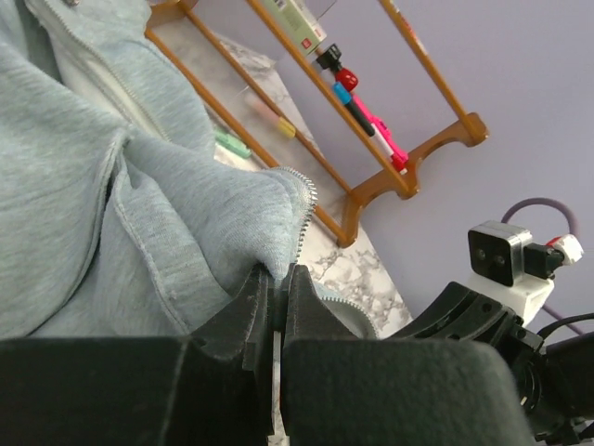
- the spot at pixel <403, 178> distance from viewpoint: 66.8 cm
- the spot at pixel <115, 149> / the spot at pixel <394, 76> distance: 72.6 cm
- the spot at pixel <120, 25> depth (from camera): 36.0 cm
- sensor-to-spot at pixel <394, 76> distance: 79.1 cm
